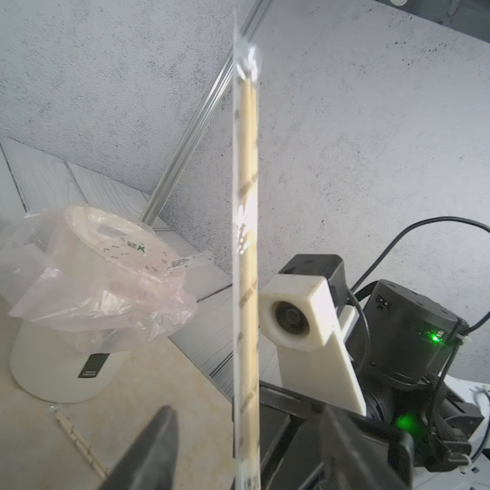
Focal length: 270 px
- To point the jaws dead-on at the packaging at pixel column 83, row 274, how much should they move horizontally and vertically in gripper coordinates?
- Left by 19.4 cm, down by 7.9 cm.
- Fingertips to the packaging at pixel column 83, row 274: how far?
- 31.0 cm.
